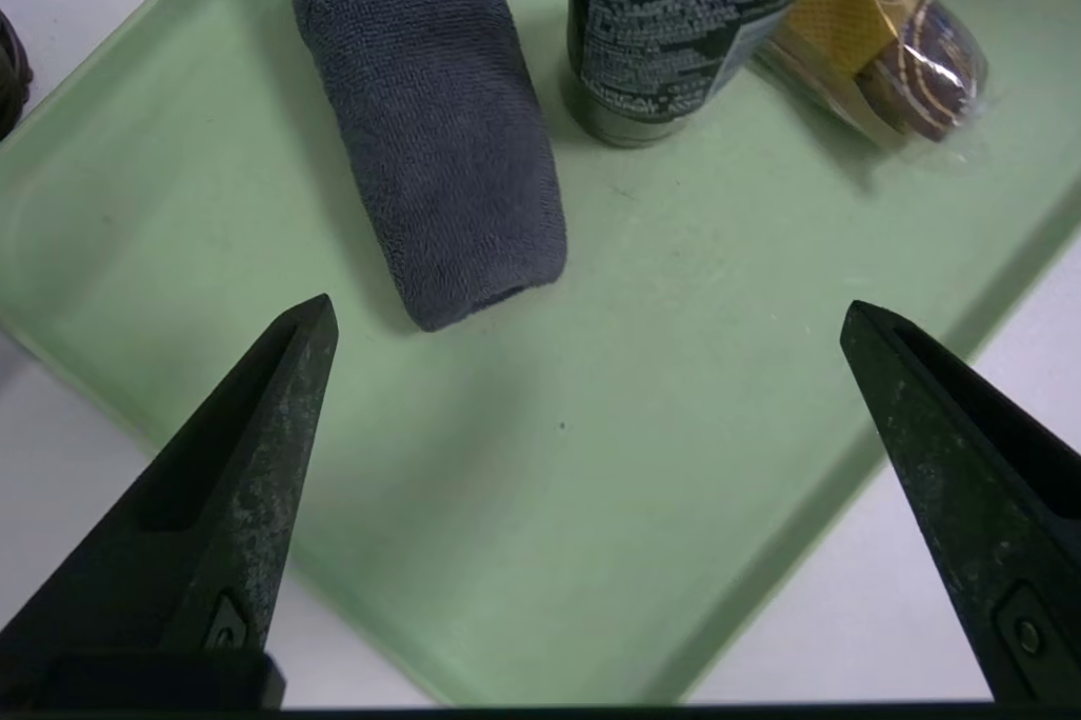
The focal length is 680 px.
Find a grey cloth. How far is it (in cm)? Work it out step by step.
Location: (406, 26)
Opposite edges: (347, 150), (531, 82)
Size in the image = sqrt((531 - 347)^2 + (150 - 82)^2) = 196 px
Real size: about 5.4 cm
Depth = focal length * real size / size in the image = 680 * 5.4 / 196 = 18.7 cm
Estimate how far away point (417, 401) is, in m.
0.219
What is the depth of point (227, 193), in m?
0.215
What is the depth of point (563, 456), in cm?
22.3
